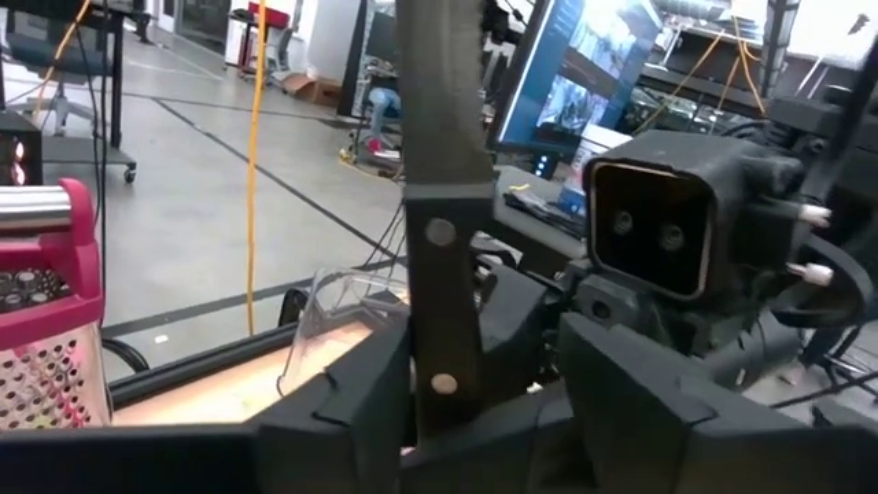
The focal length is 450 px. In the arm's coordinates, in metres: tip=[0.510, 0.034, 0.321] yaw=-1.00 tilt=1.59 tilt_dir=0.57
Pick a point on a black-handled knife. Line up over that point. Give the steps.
Black-handled knife: pixel (446, 276)
Spot straight below the gripper: (477, 344)
Error right in the picture ~ -0.015 m
Error up in the picture ~ -0.010 m (measured parallel to the ground, though from here the point appears above the landing spot)
Picture right, in the arm's axes = (cos(yaw), sin(yaw)) = (cos(-1.00), sin(-1.00)) = (0.540, -0.841)
Picture up, in the arm's axes = (-sin(yaw), cos(yaw)) = (0.841, 0.540)
Move = error right * picture right + error up * picture up = -0.015 * (0.540, -0.841) + (-0.010) * (0.841, 0.540) = (-0.017, 0.007) m
Goal = tip + move = (0.510, 0.034) + (-0.017, 0.007) = (0.493, 0.041) m
Length of the move = sqrt((-0.017)**2 + 0.007**2) = 0.018 m
Lined up to begin with (within 0.02 m)? 0.018 < 0.02, so yes
